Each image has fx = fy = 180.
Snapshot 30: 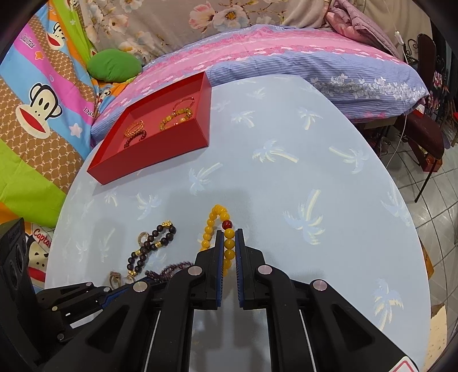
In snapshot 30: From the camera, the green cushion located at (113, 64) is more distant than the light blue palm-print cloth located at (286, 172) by 17.1 inches.
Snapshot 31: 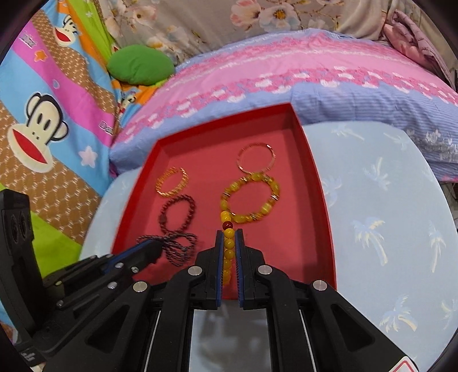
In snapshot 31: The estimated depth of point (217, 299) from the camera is 2.6 inches.
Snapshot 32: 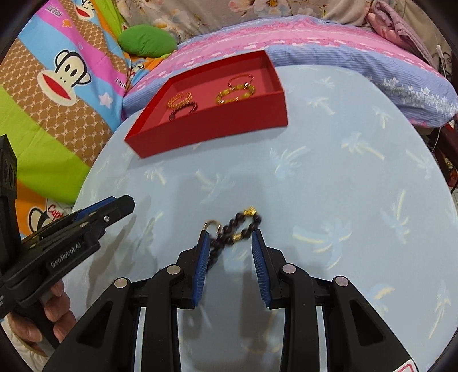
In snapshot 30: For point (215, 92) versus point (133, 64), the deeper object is point (133, 64).
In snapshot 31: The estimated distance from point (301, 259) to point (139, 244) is 5.9 inches.
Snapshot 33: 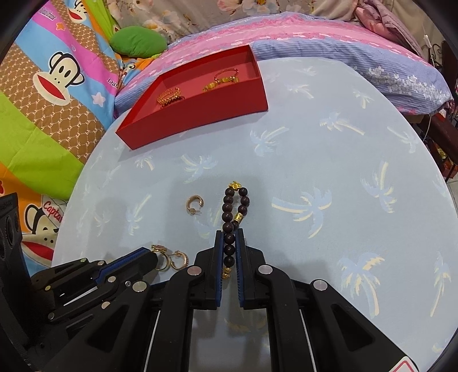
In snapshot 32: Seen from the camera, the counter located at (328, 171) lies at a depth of 6.1 inches.
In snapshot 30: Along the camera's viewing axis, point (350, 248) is 4.8 inches out.
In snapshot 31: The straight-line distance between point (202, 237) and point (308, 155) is 6.0 inches.
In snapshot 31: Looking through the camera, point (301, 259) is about 5.9 inches away.
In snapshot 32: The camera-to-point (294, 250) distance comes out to 5.2 inches.
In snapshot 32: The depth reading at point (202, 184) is 7.8 inches.
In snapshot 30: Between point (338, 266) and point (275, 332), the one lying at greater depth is point (338, 266).
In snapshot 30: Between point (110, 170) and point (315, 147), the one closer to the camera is point (315, 147).
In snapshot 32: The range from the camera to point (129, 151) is 12.2 inches.
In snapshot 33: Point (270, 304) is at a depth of 2.5 inches.
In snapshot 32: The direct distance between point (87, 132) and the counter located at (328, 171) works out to 21.3 inches.
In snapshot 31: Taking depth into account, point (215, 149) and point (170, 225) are 5.7 inches apart.
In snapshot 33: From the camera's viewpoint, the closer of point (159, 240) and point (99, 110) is point (159, 240).
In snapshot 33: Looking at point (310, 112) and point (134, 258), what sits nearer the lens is point (134, 258).
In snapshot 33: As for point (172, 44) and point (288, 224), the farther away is point (172, 44).
